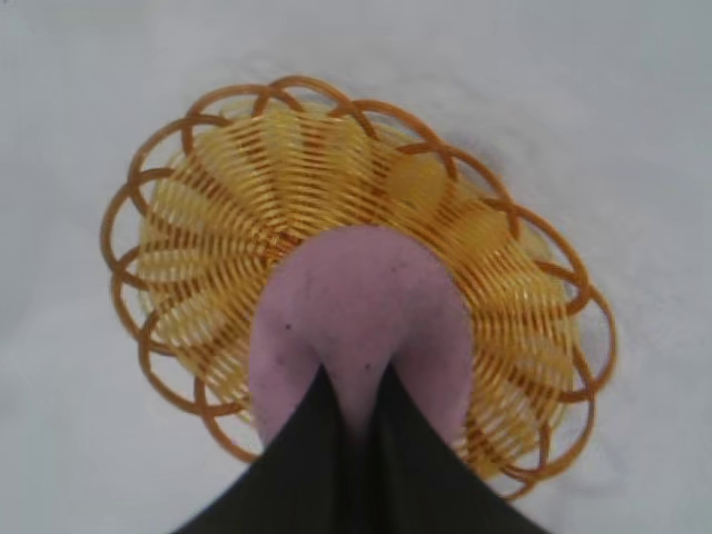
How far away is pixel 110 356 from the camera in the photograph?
9.10 inches

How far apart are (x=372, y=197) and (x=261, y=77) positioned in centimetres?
6.3

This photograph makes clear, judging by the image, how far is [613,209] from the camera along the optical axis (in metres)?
0.211

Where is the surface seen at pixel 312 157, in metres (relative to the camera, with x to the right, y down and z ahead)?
(-0.017, -0.036, 0.210)

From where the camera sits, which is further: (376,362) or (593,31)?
(593,31)

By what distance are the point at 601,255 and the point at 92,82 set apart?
0.670ft

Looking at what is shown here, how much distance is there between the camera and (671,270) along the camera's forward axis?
0.690ft

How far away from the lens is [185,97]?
221 mm

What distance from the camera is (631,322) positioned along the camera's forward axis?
212 millimetres

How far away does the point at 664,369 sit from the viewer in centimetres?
21.2

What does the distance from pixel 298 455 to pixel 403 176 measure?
139mm

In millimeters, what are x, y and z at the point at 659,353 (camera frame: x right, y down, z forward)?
(110, 36, 212)

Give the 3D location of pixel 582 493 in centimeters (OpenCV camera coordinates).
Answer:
(8.4, 9.0, 21.8)

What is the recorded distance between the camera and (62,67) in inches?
8.80

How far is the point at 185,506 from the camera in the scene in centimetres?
23.3

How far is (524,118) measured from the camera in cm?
21.2

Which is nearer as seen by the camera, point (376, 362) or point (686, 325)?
point (376, 362)

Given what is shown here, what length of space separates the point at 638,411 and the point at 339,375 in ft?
0.504

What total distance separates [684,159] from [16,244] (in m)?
0.257

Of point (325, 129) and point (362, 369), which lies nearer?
point (362, 369)

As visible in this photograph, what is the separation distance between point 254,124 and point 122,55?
62 mm
